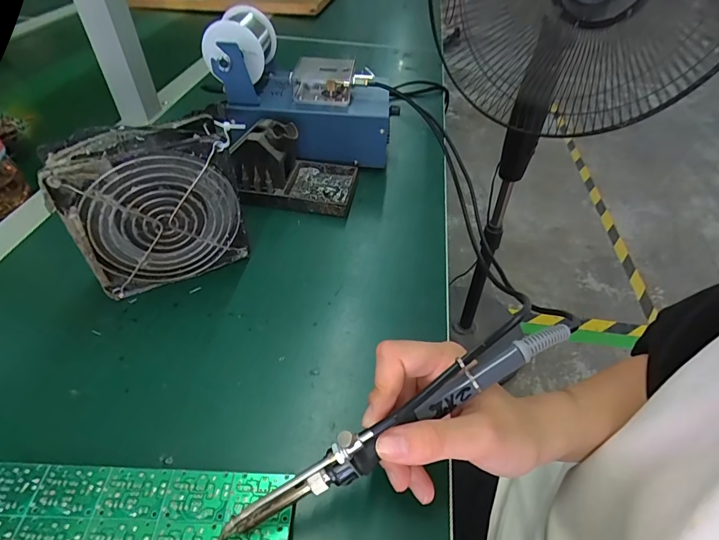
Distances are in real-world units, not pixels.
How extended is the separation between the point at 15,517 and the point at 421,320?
0.280 metres

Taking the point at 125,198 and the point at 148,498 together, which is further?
the point at 125,198

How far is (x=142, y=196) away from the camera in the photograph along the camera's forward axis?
0.292 metres

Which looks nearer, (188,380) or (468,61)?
(188,380)

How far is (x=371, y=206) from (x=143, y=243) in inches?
9.16

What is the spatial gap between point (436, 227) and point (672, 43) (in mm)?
432

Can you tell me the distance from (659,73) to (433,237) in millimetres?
450

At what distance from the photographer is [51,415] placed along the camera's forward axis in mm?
268

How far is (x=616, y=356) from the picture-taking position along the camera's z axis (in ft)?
4.039

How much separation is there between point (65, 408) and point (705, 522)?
1.191ft

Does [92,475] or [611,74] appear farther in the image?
[611,74]

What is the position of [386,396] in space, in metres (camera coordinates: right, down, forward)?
(0.014, 0.067, 0.214)

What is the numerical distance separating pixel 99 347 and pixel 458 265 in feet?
4.714

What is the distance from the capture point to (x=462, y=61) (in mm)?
618

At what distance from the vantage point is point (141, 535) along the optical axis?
211mm

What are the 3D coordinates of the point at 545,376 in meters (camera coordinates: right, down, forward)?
(0.535, 0.305, 1.166)

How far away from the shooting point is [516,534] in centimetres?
33.7

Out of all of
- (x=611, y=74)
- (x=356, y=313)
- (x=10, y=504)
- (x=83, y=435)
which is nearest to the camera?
(x=10, y=504)

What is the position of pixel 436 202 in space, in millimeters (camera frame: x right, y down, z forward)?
(87, -76, 463)

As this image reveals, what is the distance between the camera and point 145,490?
8.87 inches

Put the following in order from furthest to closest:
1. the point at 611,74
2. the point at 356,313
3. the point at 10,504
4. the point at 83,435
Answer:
1. the point at 611,74
2. the point at 356,313
3. the point at 83,435
4. the point at 10,504

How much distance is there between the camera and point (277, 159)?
40.8cm

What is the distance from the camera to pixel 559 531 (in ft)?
0.980
